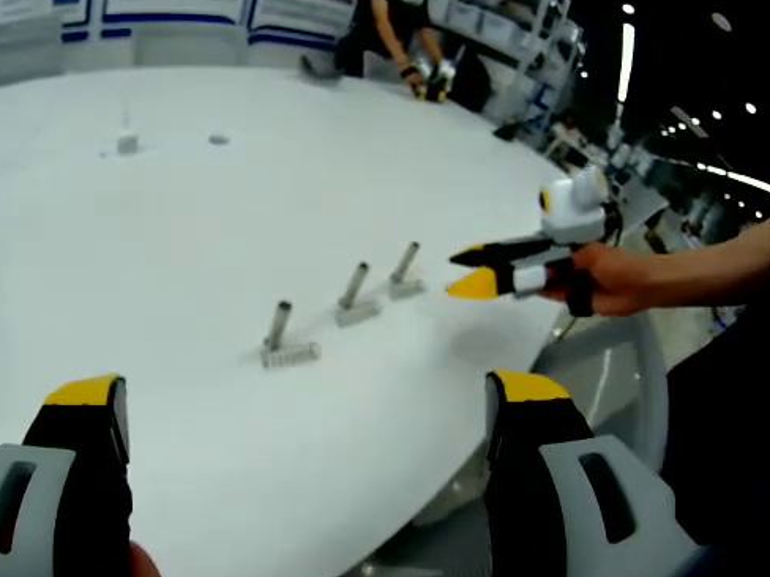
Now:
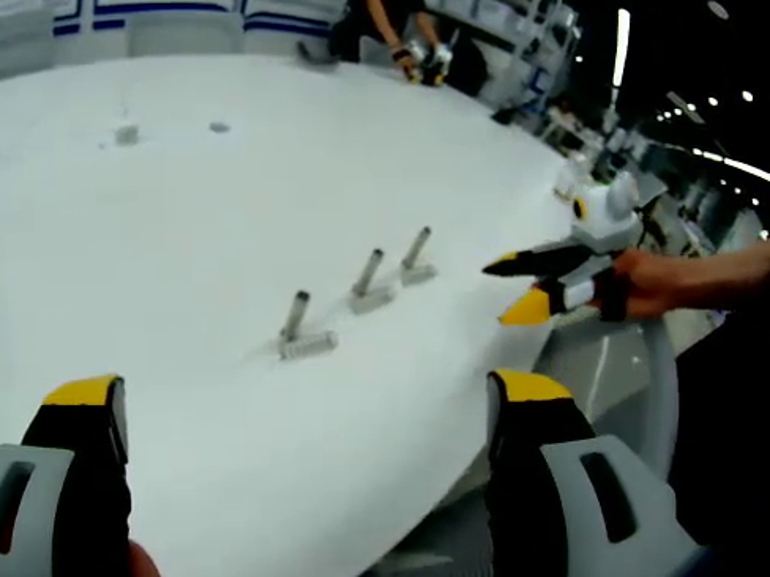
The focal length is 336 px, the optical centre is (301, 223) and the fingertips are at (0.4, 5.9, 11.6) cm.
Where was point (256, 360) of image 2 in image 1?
[244, 367]
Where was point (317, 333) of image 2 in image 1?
[301, 343]
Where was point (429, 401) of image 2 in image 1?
[414, 412]
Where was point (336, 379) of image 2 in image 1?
[324, 387]
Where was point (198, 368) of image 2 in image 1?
[185, 371]
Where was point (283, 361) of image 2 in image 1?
[267, 369]
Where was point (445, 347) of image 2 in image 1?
[434, 360]
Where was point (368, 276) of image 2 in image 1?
[354, 289]
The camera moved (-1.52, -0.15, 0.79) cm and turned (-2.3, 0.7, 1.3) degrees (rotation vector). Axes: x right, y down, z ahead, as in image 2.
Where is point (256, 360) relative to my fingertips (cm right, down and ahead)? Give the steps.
Same point in image 1: (244, 367)
Lens distortion: too large to triangulate
Depth by eye ≈ 26.2 cm
Right of the camera ≈ -3.8 cm
Down from the camera ≈ 11.4 cm
Offset = (right, down, depth) − fingertips = (-3.8, 11.4, 26.2) − (0.4, 5.9, 11.6) = (-4.2, 5.5, 14.6) cm
Between the fingers? no
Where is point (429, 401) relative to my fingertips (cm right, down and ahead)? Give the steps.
Same point in image 1: (414, 412)
Lens distortion: too large to triangulate
Depth by eye ≈ 25.9 cm
Right of the camera ≈ 11.7 cm
Down from the camera ≈ 16.2 cm
Offset = (right, down, depth) − fingertips = (11.7, 16.2, 25.9) − (0.4, 5.9, 11.6) = (11.3, 10.3, 14.3) cm
Between the fingers? no
